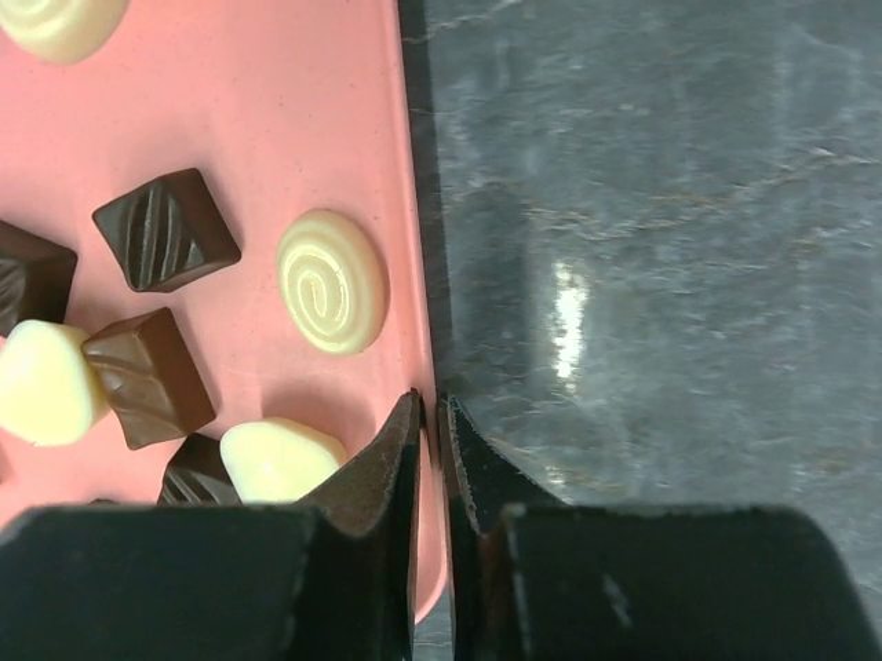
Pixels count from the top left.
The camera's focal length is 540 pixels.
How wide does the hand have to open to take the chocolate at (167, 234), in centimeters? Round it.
3 cm
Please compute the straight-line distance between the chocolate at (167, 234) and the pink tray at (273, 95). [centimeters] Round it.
5 cm
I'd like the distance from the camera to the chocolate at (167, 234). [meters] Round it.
0.14 m
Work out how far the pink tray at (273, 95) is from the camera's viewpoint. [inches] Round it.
5 in
